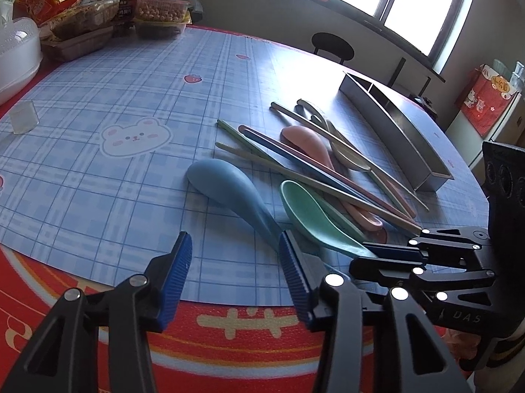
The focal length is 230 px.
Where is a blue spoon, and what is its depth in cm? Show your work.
Location: (218, 180)
Edge pixels: (232, 210), (252, 183)
Span in pixels = √((252 − 232)² + (210 − 183)²) = 34 px
True span ≈ 2.4 cm
Depth = focal length × true span ÷ span in pixels = 230 × 2.4 ÷ 34 = 16.2 cm
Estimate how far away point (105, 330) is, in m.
0.092
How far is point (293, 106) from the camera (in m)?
0.298
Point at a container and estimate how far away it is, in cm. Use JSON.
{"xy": [148, 9], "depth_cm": 32.5}
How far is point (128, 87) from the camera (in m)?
0.245
